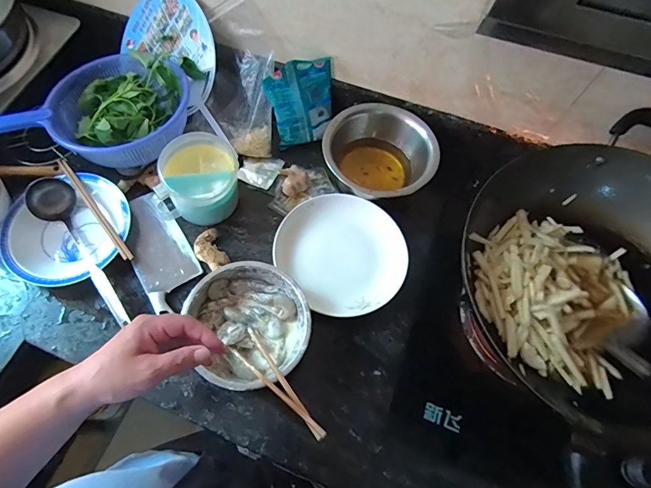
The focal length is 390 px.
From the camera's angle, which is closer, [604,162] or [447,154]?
[604,162]

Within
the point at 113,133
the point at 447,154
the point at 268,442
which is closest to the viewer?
the point at 268,442

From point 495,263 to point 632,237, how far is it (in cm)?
20.8

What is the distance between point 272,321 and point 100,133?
44.1 cm

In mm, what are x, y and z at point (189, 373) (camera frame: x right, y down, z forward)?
(-198, 189, 554)

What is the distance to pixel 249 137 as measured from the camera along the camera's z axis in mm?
714

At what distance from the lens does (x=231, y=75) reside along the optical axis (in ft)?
2.338

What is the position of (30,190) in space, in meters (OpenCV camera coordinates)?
(-0.480, -0.087, 0.593)

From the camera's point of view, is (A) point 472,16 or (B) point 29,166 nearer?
(A) point 472,16

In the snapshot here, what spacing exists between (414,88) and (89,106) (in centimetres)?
58.2

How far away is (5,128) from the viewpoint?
1.936 ft

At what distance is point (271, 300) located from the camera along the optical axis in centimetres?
58.1

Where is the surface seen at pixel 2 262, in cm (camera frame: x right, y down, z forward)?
(-53.0, 3.1, 59.3)

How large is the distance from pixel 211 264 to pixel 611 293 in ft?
1.867

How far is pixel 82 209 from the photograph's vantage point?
25.16 inches

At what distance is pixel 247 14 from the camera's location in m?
0.634

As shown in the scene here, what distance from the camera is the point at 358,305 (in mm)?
605

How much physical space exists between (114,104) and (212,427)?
1.827 ft

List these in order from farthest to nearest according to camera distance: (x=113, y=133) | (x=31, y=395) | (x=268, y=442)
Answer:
(x=113, y=133)
(x=268, y=442)
(x=31, y=395)

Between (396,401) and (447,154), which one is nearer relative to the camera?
(396,401)

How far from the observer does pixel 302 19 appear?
2.038 feet

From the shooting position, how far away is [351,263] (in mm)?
638

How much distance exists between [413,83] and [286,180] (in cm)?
25.6
